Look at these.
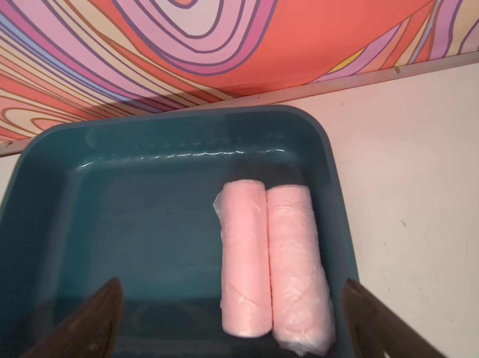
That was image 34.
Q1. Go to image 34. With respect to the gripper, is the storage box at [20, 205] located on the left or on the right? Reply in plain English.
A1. The storage box at [20, 205] is positioned to the gripper's left.

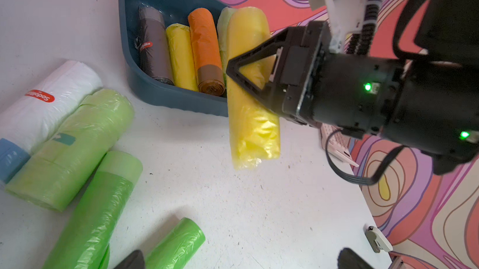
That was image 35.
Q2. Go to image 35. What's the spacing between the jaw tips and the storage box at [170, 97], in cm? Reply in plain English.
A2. Straight-line range from the fingertips to the storage box at [170, 97]: 25.0 centimeters.

